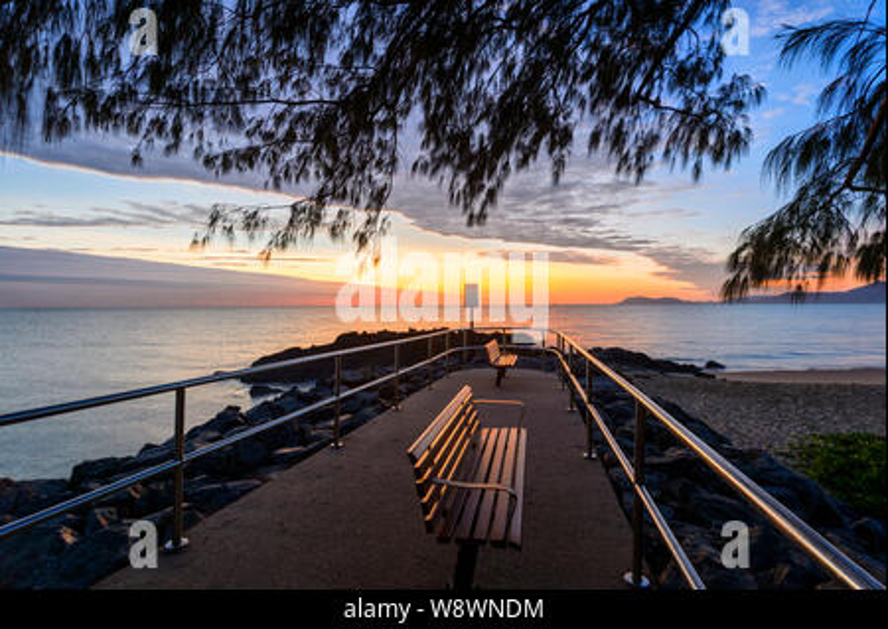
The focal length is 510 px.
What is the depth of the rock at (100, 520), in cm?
441.2
